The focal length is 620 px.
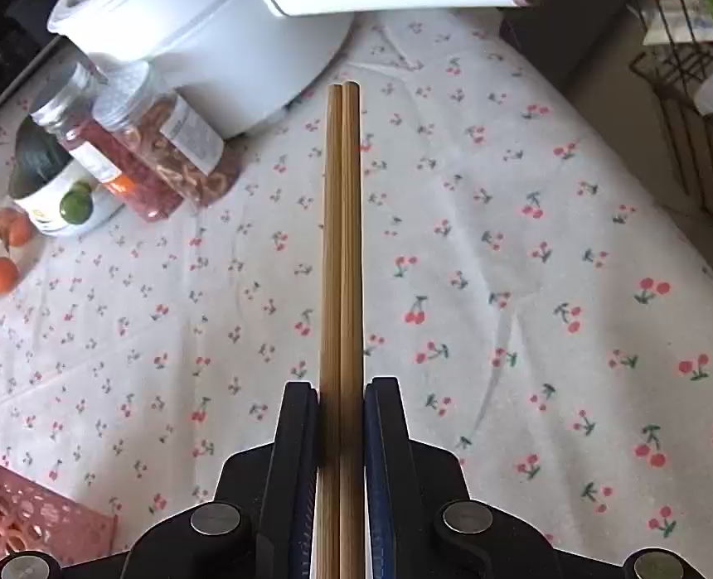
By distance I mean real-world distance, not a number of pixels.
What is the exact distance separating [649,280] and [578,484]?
0.10 metres

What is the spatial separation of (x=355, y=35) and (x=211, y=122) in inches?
6.12

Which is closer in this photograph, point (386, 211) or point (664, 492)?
point (664, 492)

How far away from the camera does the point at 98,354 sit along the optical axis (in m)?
0.47

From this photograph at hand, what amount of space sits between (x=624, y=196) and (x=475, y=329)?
10.7 centimetres

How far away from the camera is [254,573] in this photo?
64mm

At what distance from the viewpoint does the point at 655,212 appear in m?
0.30

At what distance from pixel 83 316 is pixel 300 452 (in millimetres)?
486

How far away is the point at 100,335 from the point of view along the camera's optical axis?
1.588 feet

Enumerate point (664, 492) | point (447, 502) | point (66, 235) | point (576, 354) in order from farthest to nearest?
point (66, 235) → point (576, 354) → point (664, 492) → point (447, 502)

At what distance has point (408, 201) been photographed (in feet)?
1.28

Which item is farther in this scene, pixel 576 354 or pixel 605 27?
pixel 605 27

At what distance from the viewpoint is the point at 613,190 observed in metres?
0.31

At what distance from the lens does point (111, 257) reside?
1.770 feet

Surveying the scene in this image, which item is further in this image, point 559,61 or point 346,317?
point 559,61

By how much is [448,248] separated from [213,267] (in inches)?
7.43

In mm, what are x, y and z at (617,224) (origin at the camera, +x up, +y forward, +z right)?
(32, 298, 134)

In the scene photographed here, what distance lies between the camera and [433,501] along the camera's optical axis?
76mm

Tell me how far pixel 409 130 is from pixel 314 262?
0.384ft

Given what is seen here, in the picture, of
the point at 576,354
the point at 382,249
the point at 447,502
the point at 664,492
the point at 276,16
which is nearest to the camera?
the point at 447,502

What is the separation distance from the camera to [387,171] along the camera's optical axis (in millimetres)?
416

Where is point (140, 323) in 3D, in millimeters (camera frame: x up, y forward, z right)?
(-28, 464, -168)

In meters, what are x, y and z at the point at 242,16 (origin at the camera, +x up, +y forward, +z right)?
(0.207, 0.433, -0.087)
